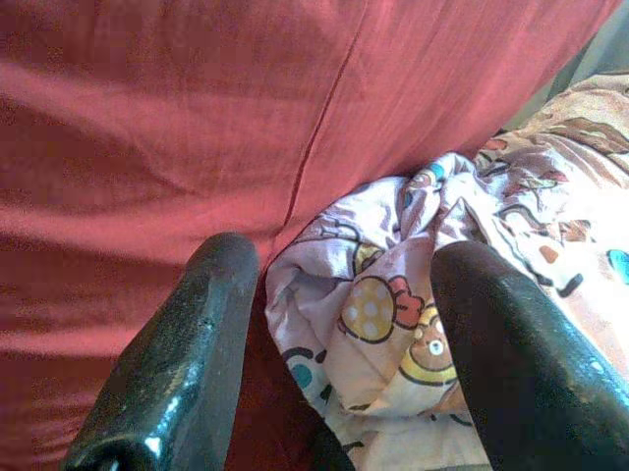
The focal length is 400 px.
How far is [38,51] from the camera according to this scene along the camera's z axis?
0.101 m

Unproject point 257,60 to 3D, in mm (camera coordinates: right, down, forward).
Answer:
(-21, -64, 145)

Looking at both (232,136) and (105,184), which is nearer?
(105,184)

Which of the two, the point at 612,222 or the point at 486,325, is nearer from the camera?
the point at 486,325

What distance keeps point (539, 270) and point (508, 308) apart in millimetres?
295

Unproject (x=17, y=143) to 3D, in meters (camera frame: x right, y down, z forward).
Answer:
(-0.084, -0.026, 0.112)

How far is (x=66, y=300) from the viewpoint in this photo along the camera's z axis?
0.165m

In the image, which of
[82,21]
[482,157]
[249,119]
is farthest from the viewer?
[482,157]

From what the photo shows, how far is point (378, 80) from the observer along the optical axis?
213mm

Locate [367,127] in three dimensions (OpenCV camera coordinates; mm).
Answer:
(34, -68, 251)

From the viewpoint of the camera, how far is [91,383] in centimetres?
21.9

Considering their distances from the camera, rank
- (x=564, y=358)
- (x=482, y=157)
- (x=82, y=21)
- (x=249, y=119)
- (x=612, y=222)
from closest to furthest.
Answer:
(x=564, y=358), (x=82, y=21), (x=249, y=119), (x=612, y=222), (x=482, y=157)

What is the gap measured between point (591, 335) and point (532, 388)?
1.012 ft

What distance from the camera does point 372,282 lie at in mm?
303

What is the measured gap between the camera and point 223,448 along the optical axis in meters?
0.071

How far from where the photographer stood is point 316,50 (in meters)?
0.161

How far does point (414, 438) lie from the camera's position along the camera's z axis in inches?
11.10

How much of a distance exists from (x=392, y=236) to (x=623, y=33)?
0.886 metres

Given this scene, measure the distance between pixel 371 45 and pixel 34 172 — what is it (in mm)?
145

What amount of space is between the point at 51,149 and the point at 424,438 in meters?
0.285

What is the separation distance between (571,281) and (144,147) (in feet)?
1.122

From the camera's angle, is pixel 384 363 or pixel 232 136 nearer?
pixel 232 136

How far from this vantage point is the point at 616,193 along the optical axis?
49.7cm
